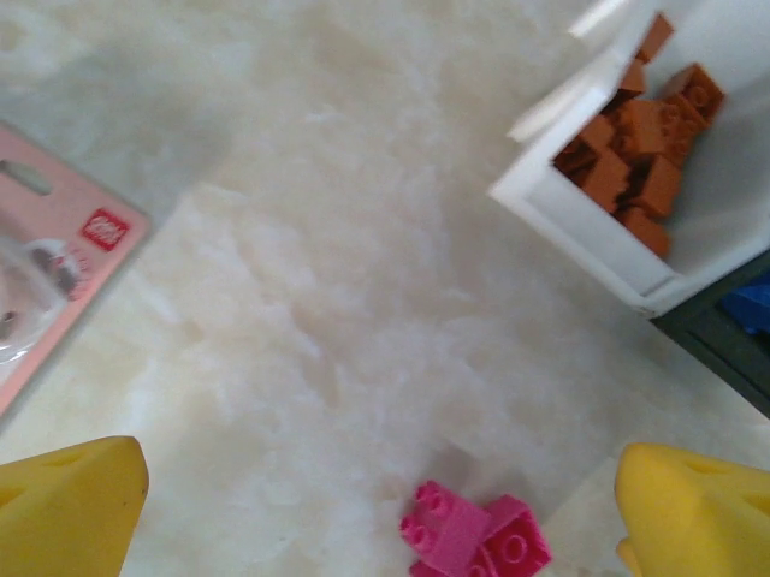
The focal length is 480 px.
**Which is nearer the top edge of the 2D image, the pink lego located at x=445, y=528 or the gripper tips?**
the gripper tips

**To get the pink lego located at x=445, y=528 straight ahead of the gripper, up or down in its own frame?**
down

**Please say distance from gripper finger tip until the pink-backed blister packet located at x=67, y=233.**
17.5cm

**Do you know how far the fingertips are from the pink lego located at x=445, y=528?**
13.8cm

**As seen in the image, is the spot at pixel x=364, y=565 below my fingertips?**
yes

